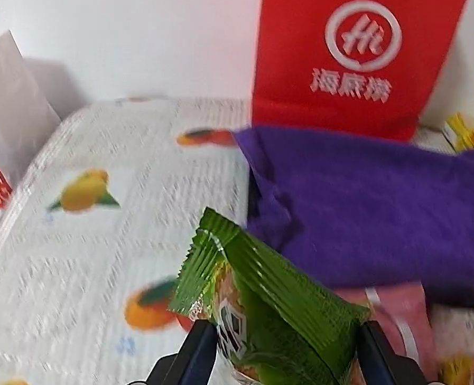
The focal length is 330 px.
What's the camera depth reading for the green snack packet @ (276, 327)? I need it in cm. around 8.8 centimetres
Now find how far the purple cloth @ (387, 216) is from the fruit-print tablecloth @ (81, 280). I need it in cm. around 30.1 centimetres
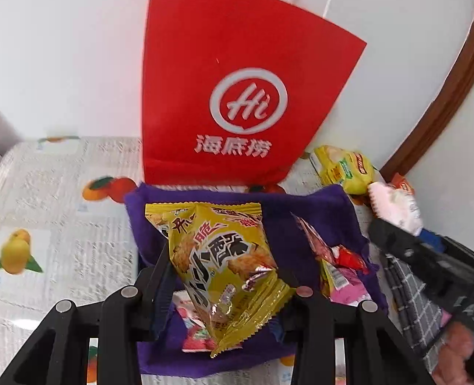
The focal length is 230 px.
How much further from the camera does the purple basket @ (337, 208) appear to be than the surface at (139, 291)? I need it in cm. around 28.4 centimetres
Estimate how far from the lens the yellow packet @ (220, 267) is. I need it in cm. around 7.9 centimetres
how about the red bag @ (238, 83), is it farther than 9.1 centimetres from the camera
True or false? true
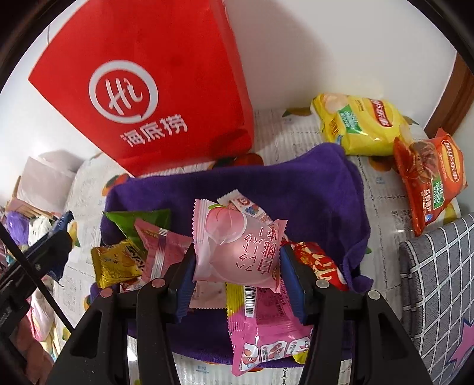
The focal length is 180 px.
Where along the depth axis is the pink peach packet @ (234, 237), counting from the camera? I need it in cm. around 10.5 centimetres
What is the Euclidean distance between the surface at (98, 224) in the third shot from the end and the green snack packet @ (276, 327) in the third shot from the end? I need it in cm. around 25.6 centimetres
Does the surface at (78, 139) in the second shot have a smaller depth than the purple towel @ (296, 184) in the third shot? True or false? false
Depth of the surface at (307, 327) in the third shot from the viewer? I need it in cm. around 11.0 centimetres
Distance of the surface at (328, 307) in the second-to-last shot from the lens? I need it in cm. around 6.9 centimetres
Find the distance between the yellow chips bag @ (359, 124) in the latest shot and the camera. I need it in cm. around 18.7 centimetres
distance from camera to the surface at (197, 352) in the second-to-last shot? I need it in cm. around 18.1 centimetres
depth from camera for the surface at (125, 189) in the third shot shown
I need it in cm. around 23.9 centimetres
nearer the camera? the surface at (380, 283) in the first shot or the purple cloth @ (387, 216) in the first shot the surface at (380, 283) in the first shot
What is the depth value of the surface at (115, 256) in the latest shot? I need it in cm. around 16.6 centimetres
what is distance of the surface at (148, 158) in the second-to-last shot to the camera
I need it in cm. around 27.4 centimetres
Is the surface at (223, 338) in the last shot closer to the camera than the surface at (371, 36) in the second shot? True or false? true
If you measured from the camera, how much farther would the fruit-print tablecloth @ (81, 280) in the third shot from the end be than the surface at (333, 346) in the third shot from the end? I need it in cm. around 16.2 centimetres
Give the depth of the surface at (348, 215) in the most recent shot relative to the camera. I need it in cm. around 16.2 centimetres
